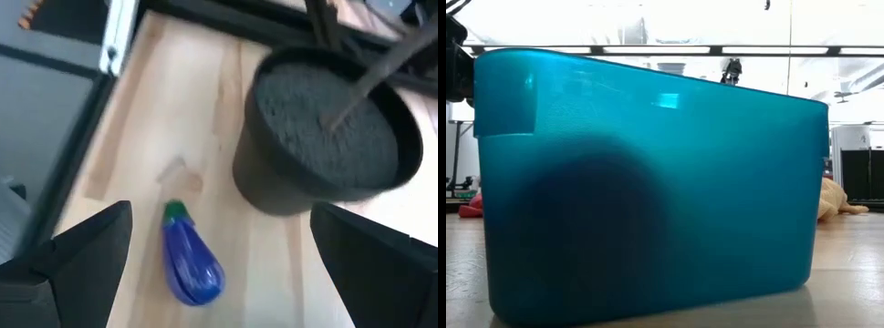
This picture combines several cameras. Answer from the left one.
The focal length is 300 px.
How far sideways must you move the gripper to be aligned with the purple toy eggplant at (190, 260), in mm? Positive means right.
-18
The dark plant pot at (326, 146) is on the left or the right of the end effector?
right
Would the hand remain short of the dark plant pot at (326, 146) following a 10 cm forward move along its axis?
no
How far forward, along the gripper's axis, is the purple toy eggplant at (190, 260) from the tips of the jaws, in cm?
6.1
